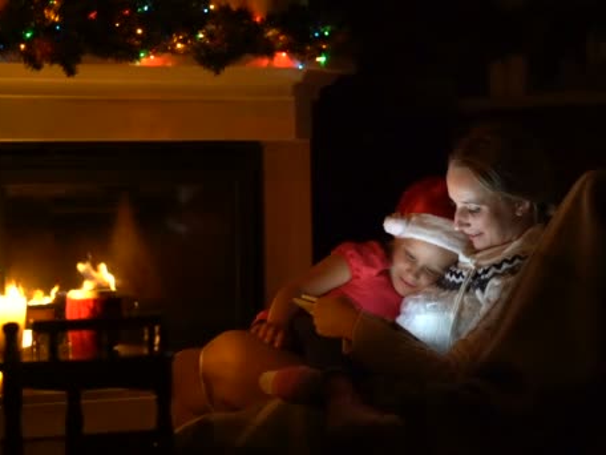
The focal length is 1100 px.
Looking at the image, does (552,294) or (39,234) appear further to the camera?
(39,234)

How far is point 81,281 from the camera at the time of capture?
3.02 m

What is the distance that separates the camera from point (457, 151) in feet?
6.97

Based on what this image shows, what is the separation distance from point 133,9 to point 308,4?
0.49 metres

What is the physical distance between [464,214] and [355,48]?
1.77 metres

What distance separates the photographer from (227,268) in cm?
307

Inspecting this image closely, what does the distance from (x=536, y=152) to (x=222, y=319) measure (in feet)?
4.19

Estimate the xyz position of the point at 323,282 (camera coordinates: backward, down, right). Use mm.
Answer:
(-2443, 123, 46)

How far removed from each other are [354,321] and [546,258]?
388 mm

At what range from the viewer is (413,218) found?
89.6 inches

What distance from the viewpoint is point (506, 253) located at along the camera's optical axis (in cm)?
206

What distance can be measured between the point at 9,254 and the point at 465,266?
1.34 m

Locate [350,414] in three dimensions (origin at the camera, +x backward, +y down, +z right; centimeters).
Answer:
(-190, 32, 8)

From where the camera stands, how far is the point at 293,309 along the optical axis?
7.79 feet

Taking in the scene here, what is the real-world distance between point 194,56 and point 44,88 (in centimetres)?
42

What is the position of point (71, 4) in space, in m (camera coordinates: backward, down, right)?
(-2.62, -0.53, -0.55)

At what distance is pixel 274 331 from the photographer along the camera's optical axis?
2.33 meters

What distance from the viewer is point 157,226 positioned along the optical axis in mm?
3059

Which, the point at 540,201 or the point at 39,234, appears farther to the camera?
the point at 39,234

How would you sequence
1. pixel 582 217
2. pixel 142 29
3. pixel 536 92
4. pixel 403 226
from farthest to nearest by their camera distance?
pixel 536 92
pixel 142 29
pixel 403 226
pixel 582 217

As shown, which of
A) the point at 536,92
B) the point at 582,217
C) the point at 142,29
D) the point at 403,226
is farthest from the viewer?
the point at 536,92

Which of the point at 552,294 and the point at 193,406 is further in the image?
the point at 193,406

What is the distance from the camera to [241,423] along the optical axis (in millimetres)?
2026
